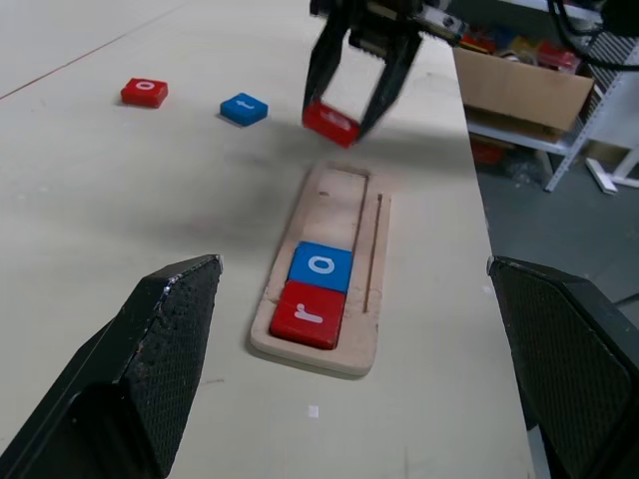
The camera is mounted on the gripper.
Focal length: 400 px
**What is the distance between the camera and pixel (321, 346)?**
Depth: 18.5 centimeters.

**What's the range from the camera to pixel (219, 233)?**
Roughly 23.5 centimeters.

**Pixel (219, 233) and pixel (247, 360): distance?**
It's about 8.4 centimeters.

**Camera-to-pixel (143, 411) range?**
It's 6.2 centimeters away.

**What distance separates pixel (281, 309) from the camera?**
It's roughly 19.3 centimeters from the lens.

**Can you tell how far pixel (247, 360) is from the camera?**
Around 18.2 centimeters.

